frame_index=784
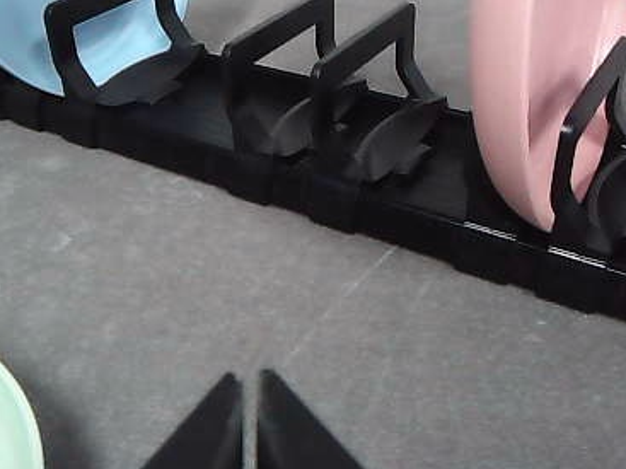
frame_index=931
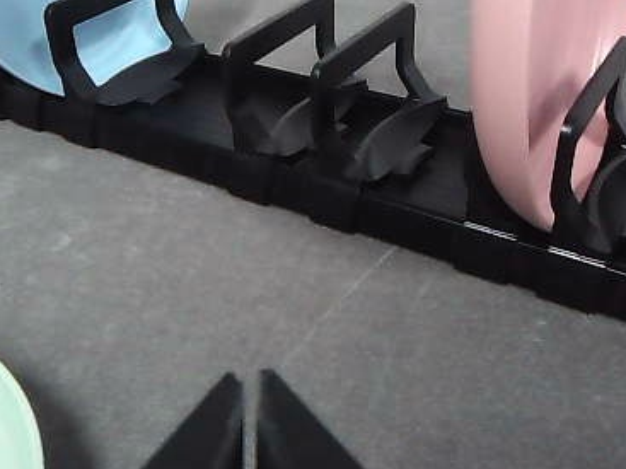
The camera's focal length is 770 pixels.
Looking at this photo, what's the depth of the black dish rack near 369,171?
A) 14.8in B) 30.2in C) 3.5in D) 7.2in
A
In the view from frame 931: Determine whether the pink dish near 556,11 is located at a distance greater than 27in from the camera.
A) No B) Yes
A
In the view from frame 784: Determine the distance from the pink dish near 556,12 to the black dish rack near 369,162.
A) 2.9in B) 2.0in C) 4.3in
C
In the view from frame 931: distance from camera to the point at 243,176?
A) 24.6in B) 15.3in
B
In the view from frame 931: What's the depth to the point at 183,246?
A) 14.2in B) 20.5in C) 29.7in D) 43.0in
A
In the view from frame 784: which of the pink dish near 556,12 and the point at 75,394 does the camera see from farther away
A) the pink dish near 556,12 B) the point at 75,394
A
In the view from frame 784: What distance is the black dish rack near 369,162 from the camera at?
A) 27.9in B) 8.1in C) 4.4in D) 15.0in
D
